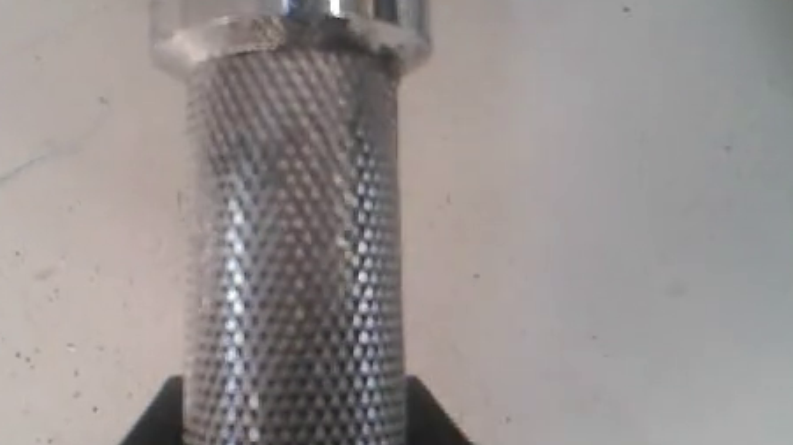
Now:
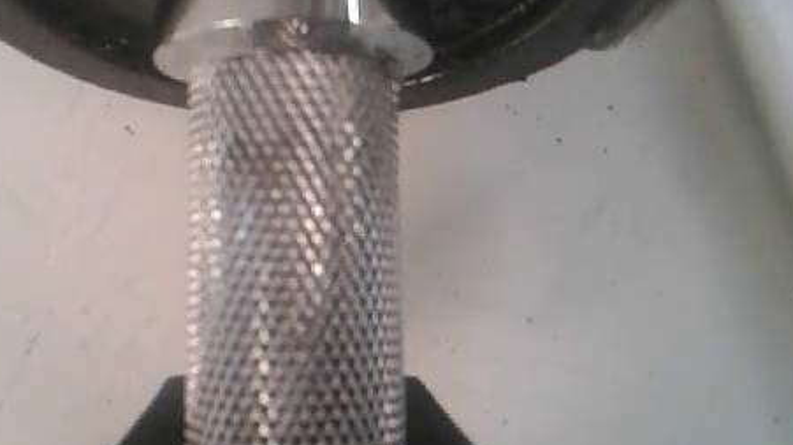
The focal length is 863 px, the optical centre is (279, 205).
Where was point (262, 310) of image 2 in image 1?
moved
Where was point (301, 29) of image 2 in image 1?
moved
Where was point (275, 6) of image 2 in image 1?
moved
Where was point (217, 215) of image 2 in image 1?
moved
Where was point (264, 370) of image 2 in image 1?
moved
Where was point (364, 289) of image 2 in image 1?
moved
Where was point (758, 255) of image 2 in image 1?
out of view
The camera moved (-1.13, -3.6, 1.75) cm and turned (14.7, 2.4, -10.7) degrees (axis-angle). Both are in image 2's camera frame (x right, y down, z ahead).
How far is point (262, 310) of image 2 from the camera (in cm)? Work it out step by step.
Match in image 1: it moved, so can't triangulate
Depth ≈ 8.3 cm
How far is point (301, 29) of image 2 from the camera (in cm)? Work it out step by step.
Match in image 1: it moved, so can't triangulate
Depth ≈ 8.2 cm
